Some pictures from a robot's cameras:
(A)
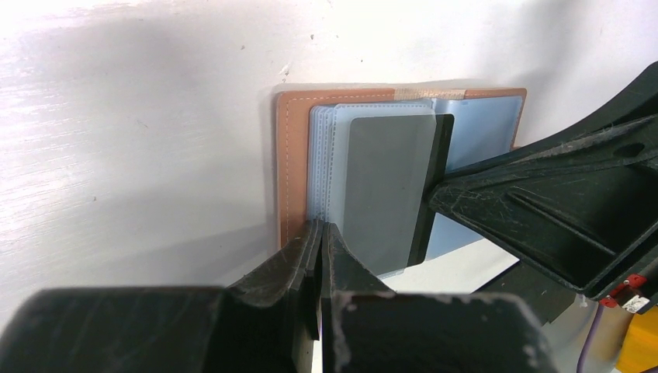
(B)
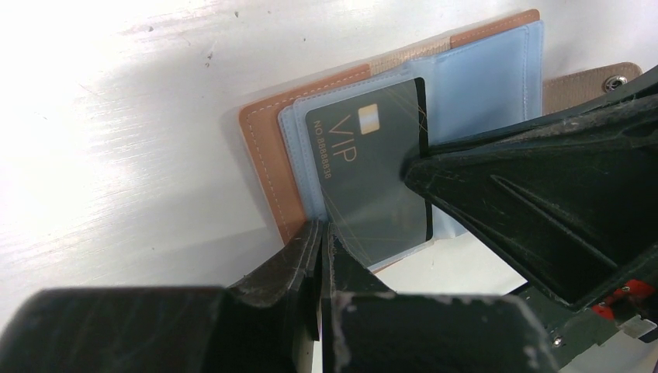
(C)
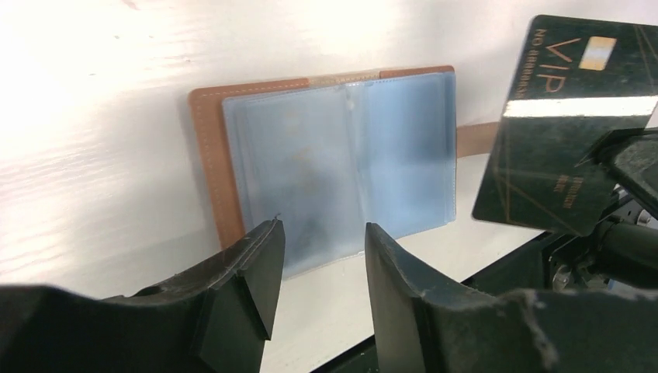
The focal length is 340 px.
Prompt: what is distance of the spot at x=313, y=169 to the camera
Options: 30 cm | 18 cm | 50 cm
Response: 18 cm

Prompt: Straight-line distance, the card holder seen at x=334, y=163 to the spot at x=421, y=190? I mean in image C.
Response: 7 cm

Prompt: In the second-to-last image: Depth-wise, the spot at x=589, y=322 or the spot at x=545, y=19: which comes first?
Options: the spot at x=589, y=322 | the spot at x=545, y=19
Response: the spot at x=545, y=19

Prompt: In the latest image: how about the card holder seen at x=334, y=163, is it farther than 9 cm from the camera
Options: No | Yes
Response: Yes

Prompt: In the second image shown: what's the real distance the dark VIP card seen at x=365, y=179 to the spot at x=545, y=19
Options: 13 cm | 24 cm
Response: 13 cm

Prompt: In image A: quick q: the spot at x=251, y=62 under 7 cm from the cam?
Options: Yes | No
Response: No

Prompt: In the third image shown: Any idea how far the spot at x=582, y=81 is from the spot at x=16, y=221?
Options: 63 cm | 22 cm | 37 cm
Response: 22 cm

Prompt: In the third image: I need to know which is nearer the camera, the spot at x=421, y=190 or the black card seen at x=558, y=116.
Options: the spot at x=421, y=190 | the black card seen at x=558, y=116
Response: the black card seen at x=558, y=116

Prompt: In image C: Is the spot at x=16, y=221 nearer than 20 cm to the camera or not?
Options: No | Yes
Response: Yes

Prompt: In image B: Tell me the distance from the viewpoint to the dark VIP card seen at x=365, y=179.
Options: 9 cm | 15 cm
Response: 15 cm

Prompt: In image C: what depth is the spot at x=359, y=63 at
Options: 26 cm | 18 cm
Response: 18 cm

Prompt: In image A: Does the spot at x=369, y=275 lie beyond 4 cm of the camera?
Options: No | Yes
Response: Yes

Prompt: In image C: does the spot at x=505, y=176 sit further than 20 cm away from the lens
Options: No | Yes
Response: No

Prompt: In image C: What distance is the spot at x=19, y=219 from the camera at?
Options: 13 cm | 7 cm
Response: 13 cm

